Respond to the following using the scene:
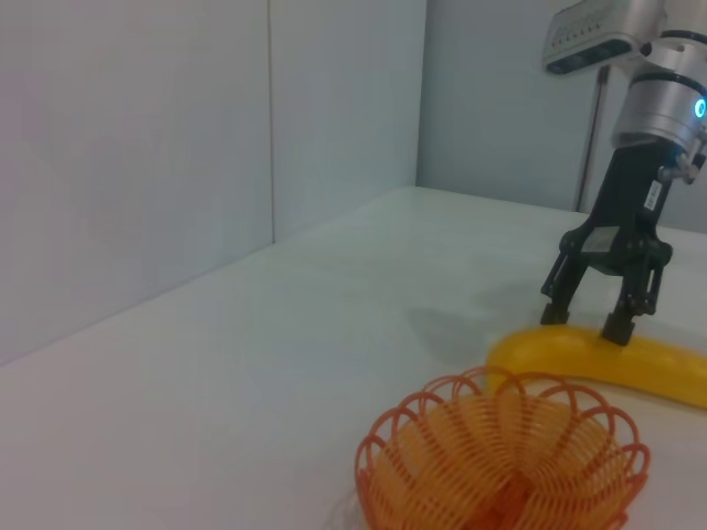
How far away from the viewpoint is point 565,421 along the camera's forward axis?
0.414 m

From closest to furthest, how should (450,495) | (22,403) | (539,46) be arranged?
(450,495) → (22,403) → (539,46)

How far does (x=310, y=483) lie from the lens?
0.408m

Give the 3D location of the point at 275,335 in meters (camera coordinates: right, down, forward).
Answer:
(-0.061, 0.058, 0.580)

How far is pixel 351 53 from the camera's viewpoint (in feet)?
2.700

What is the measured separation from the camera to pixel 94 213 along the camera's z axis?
1.808 ft

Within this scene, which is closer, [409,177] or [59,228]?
[59,228]

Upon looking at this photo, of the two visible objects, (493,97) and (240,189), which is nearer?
(240,189)

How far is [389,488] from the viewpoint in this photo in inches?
14.39

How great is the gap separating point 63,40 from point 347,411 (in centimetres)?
33.7

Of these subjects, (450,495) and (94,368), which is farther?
(94,368)

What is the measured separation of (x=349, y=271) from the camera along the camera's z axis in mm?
721

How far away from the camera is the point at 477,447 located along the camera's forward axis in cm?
40.3

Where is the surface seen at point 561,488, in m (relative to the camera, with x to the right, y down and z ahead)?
(0.123, 0.126, 0.386)

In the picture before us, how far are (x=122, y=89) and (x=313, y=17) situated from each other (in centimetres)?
27.6

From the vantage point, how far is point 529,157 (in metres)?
0.976

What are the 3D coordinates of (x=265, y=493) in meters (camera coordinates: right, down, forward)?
(-0.047, 0.133, 0.399)

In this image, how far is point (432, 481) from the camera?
0.380 meters

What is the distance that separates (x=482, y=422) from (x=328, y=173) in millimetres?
488

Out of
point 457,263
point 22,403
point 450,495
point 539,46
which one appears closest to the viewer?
point 450,495

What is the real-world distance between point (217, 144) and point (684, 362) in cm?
44.8

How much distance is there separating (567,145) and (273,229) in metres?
0.449

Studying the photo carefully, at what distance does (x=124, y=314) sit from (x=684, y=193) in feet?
2.405
